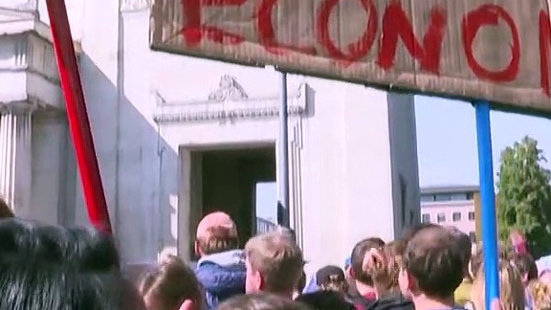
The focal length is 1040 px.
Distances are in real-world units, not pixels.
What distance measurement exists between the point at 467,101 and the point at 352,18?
0.51m

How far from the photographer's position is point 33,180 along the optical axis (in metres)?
29.7

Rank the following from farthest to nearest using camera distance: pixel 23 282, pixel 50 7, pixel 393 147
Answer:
pixel 393 147 > pixel 50 7 > pixel 23 282

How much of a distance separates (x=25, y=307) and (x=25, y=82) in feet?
93.3

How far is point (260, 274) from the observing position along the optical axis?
181 inches

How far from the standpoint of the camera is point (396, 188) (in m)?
28.9

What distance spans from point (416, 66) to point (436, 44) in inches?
4.3

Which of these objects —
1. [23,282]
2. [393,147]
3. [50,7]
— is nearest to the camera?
[23,282]

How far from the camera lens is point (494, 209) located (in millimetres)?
3293

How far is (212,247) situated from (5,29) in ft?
81.4

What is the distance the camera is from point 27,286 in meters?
1.12

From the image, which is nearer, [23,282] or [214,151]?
[23,282]

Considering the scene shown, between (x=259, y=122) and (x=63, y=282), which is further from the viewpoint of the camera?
(x=259, y=122)

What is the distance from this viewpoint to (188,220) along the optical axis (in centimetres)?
2942

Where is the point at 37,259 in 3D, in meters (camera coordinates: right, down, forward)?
(-0.26, 0.12, 1.15)

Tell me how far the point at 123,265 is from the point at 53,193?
28.9 m

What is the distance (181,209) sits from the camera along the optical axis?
29.1m

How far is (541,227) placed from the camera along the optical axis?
208 ft

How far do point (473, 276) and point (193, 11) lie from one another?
10.9 ft

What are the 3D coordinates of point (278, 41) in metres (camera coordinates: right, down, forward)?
(0.01, -0.35, 3.25)

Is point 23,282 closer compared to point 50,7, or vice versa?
point 23,282

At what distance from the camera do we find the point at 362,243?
22.4 feet

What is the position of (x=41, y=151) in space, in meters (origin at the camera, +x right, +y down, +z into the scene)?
(-6.75, -0.09, 29.82)
